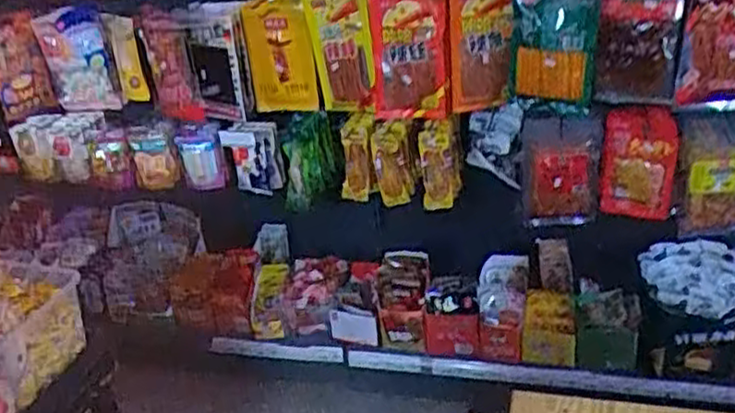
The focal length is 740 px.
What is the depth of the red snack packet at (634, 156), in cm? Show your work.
Edge pixels: (647, 106), (635, 217)
True size ≈ 25.4 cm
Size in the image = √((647 - 635)² + (217 - 106)²) = 112 px
Distance = focal length · true size / size in the image = 740 · 25.4 / 112 = 167.8 cm
